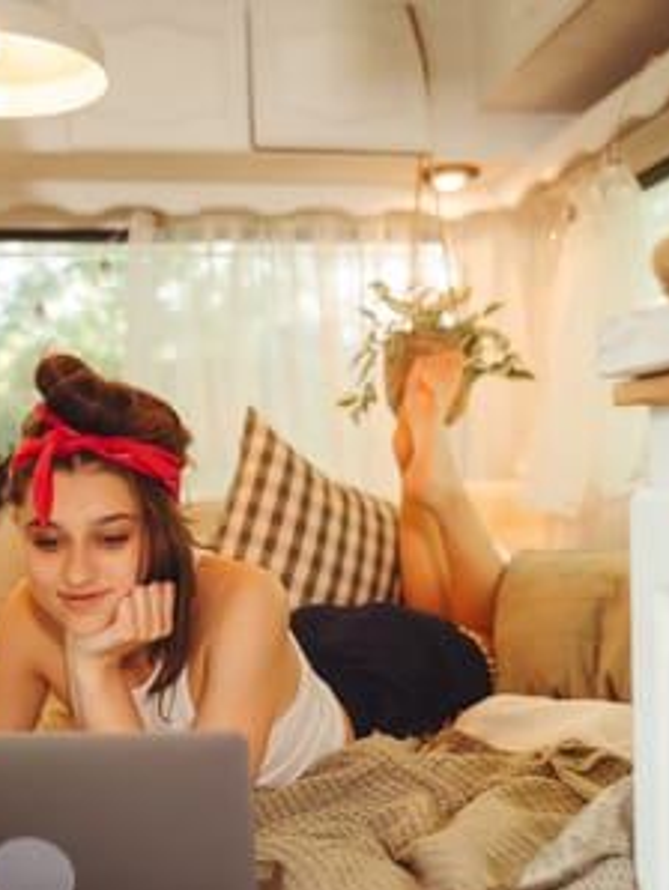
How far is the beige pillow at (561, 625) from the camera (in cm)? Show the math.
Edge pixels: (561, 550), (561, 698)
True size ≈ 28.8 cm
Size in the image = 698 - 550 = 148 px
Focal length ≈ 920 px
Distance = focal length * true size / size in the image = 920 * 28.8 / 148 = 179.0 cm
